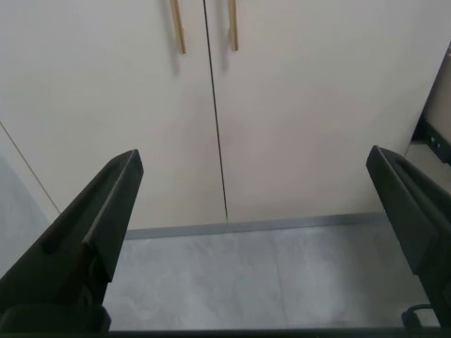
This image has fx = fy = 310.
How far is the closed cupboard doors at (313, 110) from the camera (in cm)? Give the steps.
Physical size ≈ 40.6 cm
Edge pixels: (217, 110), (421, 110)
Apparent size = 421 − 217 = 204 px
Depth = focal length × physical size ÷ apparent size = 310 × 40.6 ÷ 204 = 61.7 cm
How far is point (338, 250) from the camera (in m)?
0.868
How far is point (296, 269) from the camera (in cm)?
83.6
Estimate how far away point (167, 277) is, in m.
0.840
